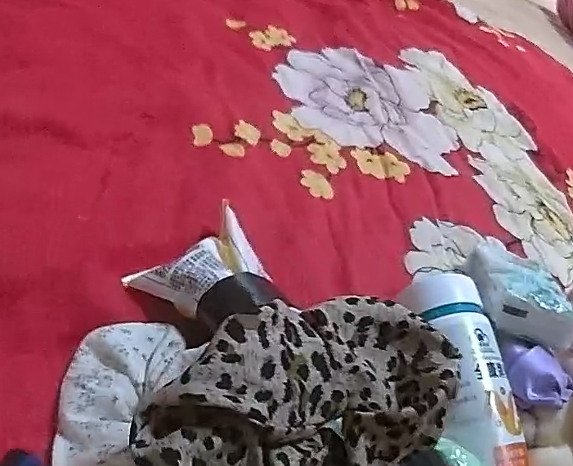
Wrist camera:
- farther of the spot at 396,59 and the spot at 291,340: the spot at 396,59
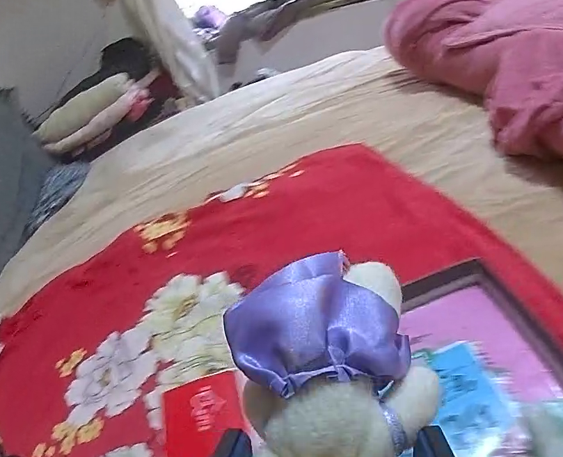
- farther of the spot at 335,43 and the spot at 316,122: the spot at 335,43
